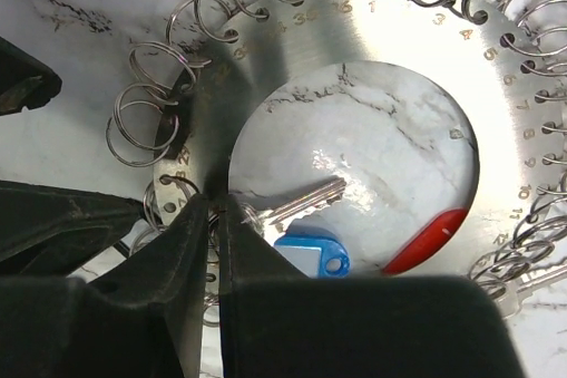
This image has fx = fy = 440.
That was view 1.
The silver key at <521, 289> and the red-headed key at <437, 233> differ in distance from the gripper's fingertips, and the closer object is the red-headed key.
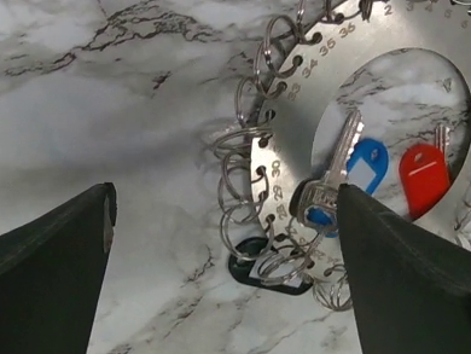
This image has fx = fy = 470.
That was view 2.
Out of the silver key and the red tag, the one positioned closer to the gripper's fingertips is the silver key.
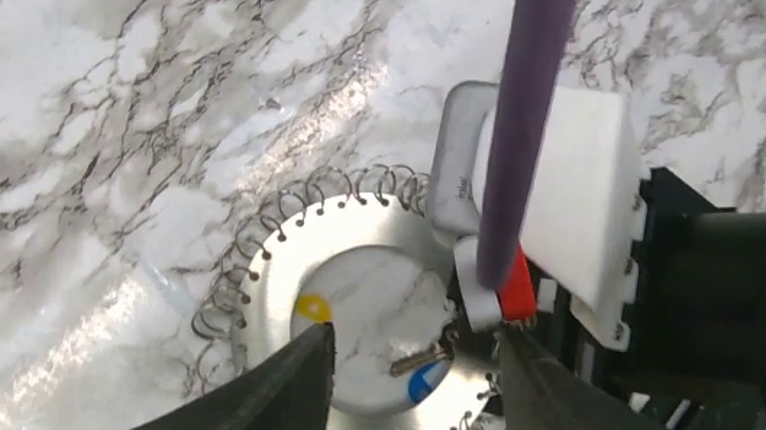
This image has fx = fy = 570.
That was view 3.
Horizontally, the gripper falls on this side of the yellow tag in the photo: right
